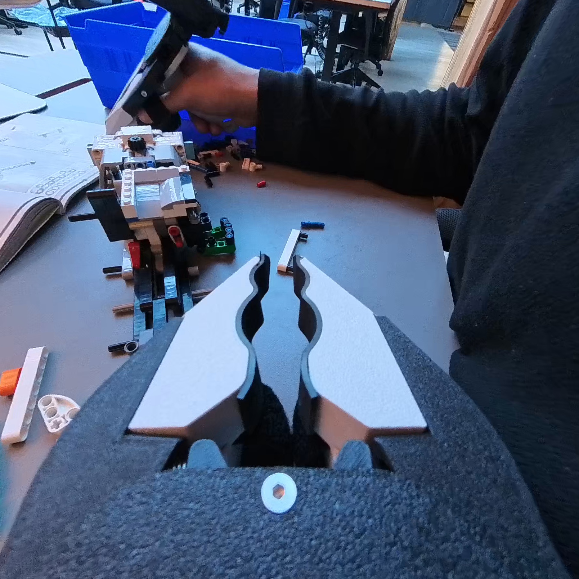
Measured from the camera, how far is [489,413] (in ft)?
0.573

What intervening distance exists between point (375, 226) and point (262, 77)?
7.80 inches

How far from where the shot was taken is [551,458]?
139 millimetres

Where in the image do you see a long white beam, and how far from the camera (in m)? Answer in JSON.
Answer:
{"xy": [25, 394], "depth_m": 0.156}

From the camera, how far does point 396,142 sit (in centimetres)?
32.8

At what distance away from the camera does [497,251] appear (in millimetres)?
196

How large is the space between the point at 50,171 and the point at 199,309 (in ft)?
1.064

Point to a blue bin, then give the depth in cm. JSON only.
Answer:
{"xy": [117, 43], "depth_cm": 36.7}

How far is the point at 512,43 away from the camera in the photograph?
259 mm

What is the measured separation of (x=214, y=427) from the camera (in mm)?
65

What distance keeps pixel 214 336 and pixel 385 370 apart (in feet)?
0.164

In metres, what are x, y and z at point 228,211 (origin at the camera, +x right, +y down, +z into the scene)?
(-0.064, -0.080, 0.298)

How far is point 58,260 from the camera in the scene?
0.231 meters

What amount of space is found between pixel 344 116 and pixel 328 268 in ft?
0.608

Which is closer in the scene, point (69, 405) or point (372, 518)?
point (372, 518)

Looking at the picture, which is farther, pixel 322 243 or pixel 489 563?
pixel 322 243

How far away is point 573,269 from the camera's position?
140 mm

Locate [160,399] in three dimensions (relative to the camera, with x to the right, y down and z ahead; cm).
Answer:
(-3.1, 2.6, 6.9)
